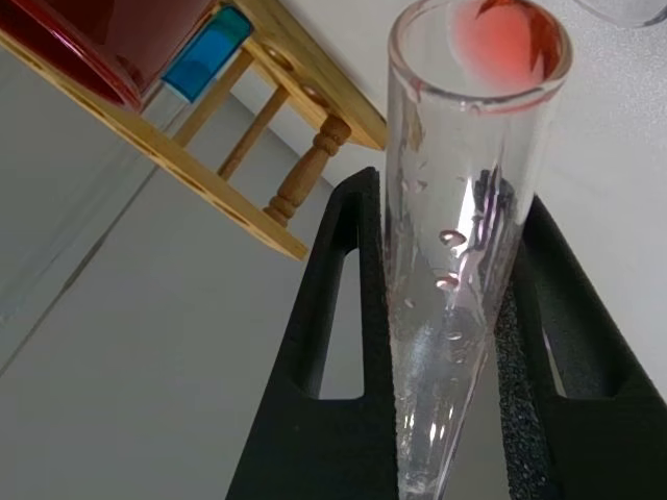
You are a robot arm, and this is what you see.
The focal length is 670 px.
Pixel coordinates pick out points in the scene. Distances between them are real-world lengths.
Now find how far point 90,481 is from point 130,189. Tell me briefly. The straight-line distance between point 130,189 and point 90,481 is 25.4 cm.
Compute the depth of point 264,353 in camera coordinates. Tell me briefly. Judging by eye, point 264,353 is 65.7 cm from the camera.
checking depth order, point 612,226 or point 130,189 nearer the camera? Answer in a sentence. Looking at point 612,226 and point 130,189, the camera sits closer to point 612,226.
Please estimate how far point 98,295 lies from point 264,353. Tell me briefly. The distance from point 98,295 to point 264,353 is 17.6 cm.
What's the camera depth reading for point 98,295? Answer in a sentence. The estimated depth of point 98,295 from the camera is 54.3 cm.
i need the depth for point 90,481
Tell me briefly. The image puts point 90,481 at a depth of 59.0 cm.
